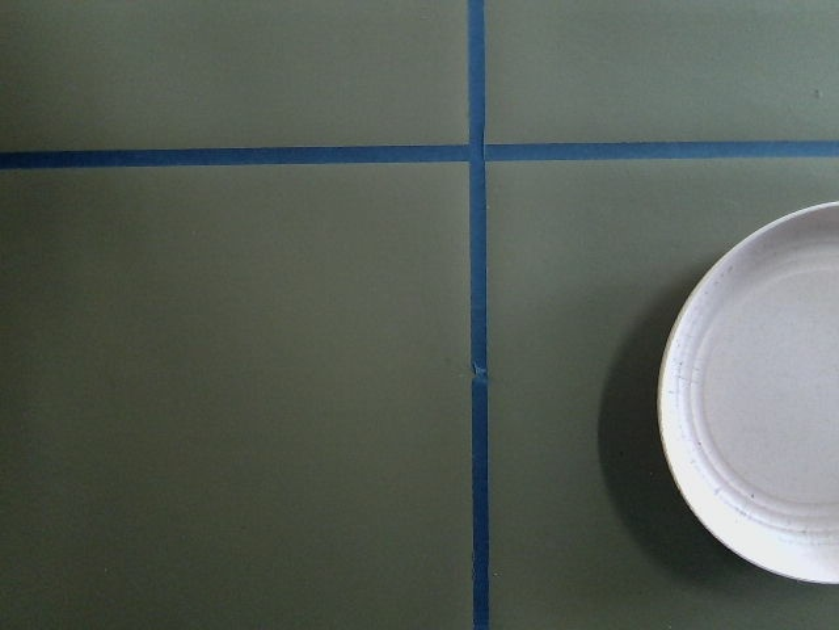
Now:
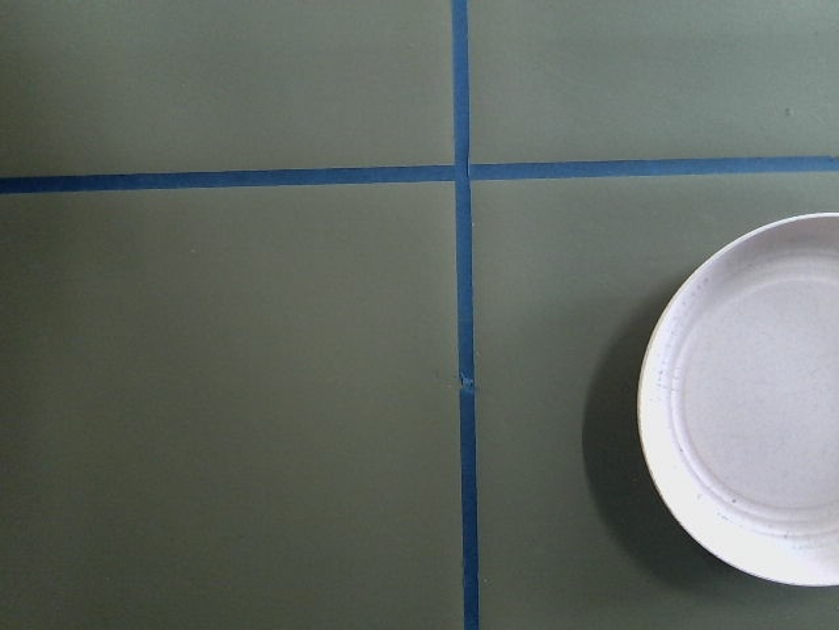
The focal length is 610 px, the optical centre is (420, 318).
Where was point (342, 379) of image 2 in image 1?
[349, 368]
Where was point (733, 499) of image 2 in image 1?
[752, 494]
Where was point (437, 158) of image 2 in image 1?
[450, 137]
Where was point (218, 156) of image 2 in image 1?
[219, 133]
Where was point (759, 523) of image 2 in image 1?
[778, 518]
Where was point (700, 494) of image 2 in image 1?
[719, 489]
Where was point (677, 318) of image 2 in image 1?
[698, 308]
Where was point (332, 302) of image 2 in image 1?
[339, 288]
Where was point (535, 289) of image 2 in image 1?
[551, 276]
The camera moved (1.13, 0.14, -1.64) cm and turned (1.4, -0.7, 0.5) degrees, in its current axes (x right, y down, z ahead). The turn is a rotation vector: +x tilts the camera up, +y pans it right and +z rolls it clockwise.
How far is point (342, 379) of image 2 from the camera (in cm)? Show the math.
In image 1: (349, 368)
Lens distortion: small
With the camera's turn undone = (349, 368) rotated by (-1.4, 0.7, -0.5) degrees = (357, 384)
Parallax in x = 357 − 342 = 15 px
Pixels from centre = 357 − 420 = -63 px
Depth = (focal length × move right − pixels from centre × move ahead) / parallax = (610 × 1.13 − (-63) × (-1.64)) / 15 = (689.3 − 103.32) / 15 = 585.98 / 15 = 39.1 cm
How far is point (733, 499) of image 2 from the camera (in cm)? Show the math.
In image 1: (752, 494)
Lens distortion: small
With the camera's turn undone = (752, 494) rotated by (-1.4, 0.7, -0.5) degrees = (766, 509)
Parallax in x = 766 − 733 = 33 px
Pixels from centre = 766 − 420 = 346 px
Depth = (focal length × move right − pixels from centre × move ahead) / parallax = (610 × 1.13 − 346 × (-1.64)) / 33 = (689.3 − (-567.44)) / 33 = 1256.74 / 33 = 38.1 cm
